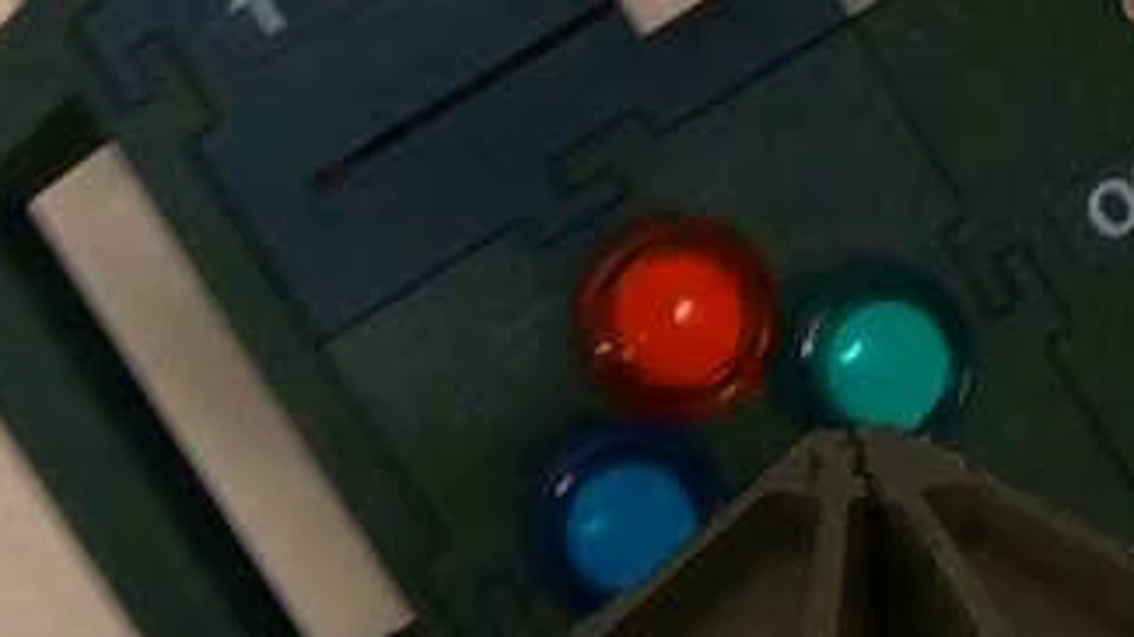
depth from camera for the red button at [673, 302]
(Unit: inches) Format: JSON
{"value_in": 9.3}
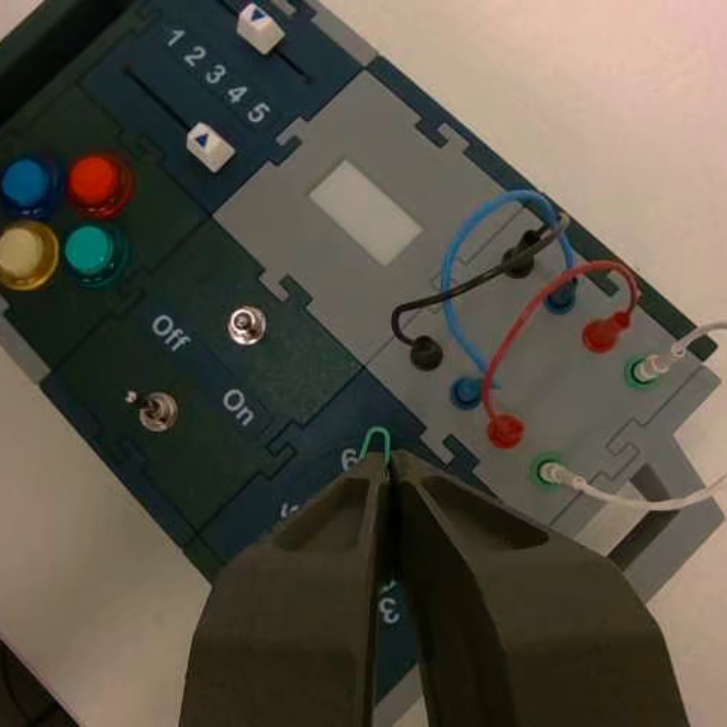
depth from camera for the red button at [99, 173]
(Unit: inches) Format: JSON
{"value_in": 11.5}
